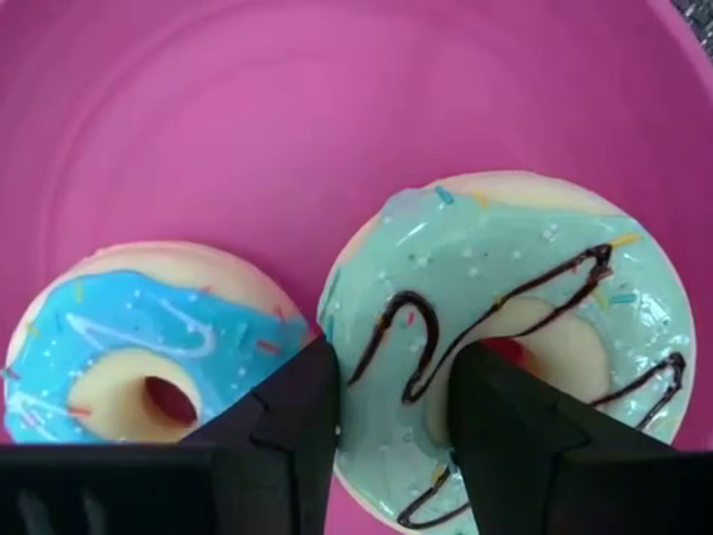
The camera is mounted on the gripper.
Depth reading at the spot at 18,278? 12.7 cm
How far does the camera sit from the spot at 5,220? 12.4 cm
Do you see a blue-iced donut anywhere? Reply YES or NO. YES
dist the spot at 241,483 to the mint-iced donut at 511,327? 6.7 cm
